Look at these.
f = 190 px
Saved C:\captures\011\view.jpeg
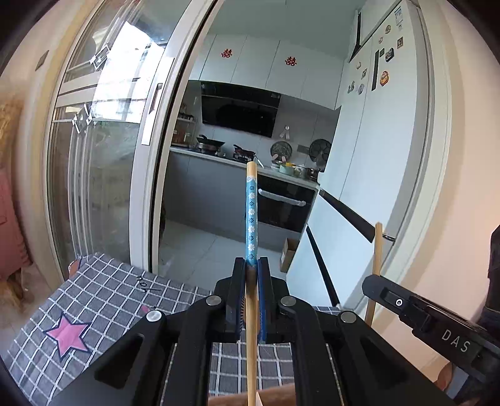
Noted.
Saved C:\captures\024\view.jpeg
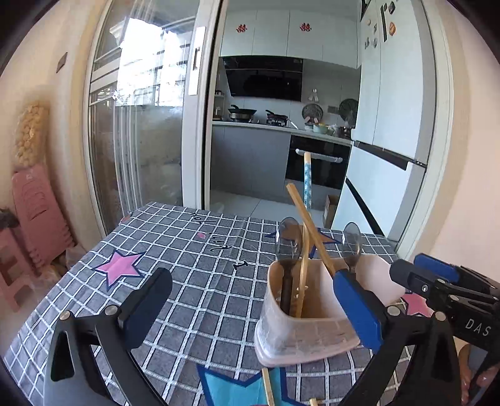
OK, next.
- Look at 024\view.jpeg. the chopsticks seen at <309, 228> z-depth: 190 mm.
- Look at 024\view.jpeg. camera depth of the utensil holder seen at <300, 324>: 134 mm.
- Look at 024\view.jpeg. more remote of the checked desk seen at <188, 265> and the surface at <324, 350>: The checked desk seen at <188, 265>.
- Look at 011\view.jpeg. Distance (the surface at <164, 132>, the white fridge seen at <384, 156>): 663 mm.
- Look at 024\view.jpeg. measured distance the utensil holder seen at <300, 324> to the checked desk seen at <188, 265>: 270 mm.
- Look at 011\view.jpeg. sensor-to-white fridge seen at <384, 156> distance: 517 mm.
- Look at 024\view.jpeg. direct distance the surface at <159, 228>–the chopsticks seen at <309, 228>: 392 mm.
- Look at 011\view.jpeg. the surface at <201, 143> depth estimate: 1912 mm.
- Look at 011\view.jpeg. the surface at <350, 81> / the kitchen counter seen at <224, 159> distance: 1296 mm.
